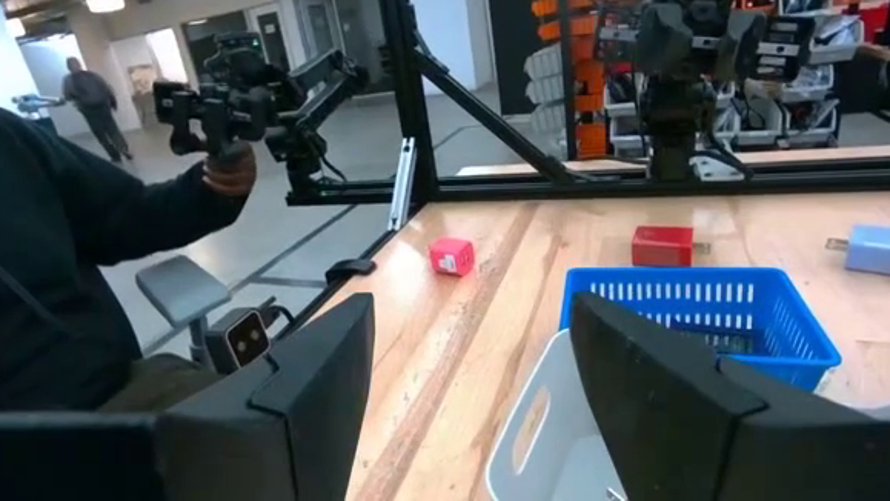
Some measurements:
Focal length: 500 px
Which side of the frame, right or left, is free of the blue basket at column 737, row 306?
=> left
If I poke the blue basket at column 737, row 306 on its right side, will it slide toward the centre of the photo?
=> yes
